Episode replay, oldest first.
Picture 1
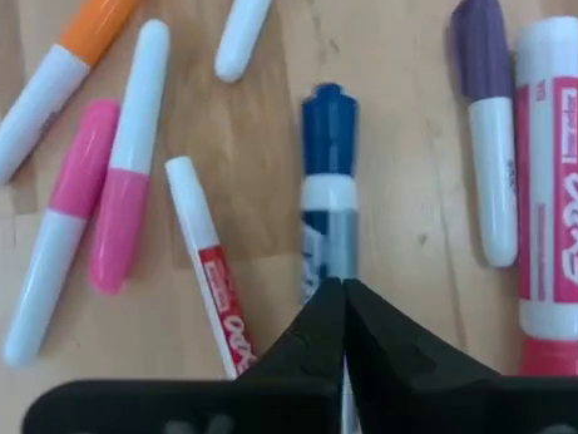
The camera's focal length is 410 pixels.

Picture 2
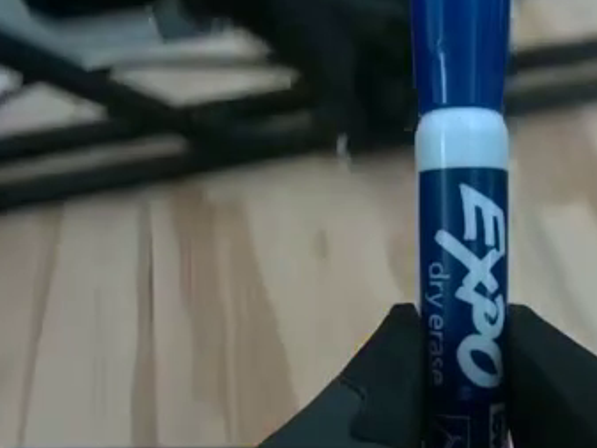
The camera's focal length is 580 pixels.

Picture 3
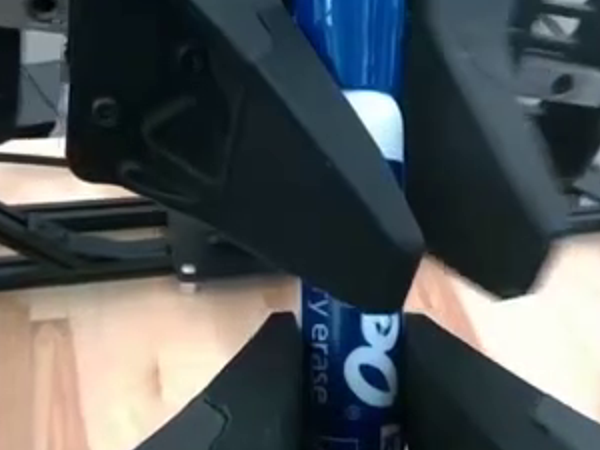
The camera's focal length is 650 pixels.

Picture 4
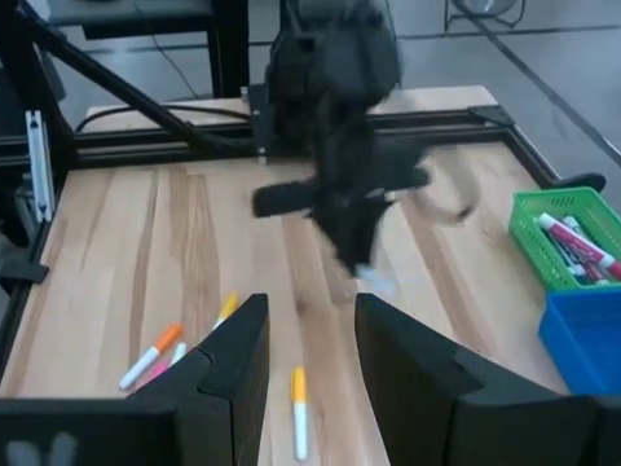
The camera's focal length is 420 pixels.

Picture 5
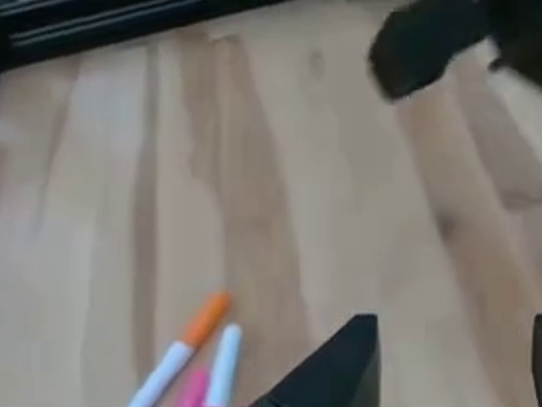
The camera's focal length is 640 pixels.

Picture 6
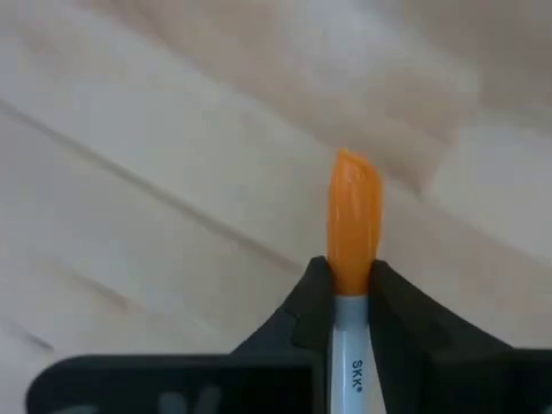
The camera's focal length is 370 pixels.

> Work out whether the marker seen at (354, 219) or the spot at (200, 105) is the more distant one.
The spot at (200, 105).
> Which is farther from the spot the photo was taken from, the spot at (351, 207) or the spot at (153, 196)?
The spot at (153, 196).
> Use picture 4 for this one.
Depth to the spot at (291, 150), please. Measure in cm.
About 67.8 centimeters.
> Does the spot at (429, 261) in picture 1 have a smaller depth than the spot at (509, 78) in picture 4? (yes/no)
Yes.
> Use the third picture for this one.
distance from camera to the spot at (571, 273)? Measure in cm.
About 59.4 centimeters.
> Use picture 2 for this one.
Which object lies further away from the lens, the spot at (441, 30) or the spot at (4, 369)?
The spot at (4, 369).
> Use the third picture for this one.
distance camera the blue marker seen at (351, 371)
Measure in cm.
About 8.7 centimeters.
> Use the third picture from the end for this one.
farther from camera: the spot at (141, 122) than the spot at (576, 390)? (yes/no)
Yes.
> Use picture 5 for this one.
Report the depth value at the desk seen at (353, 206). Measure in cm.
About 41.0 centimeters.
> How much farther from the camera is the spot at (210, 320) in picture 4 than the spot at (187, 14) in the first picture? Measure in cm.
33.5 centimeters.
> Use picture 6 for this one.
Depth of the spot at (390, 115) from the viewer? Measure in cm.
About 12.3 centimeters.
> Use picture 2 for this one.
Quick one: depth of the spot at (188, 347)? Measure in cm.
About 42.4 centimeters.
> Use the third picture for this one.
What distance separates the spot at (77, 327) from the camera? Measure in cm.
About 48.2 centimeters.
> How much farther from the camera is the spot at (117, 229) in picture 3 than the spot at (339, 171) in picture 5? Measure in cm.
11.0 centimeters.
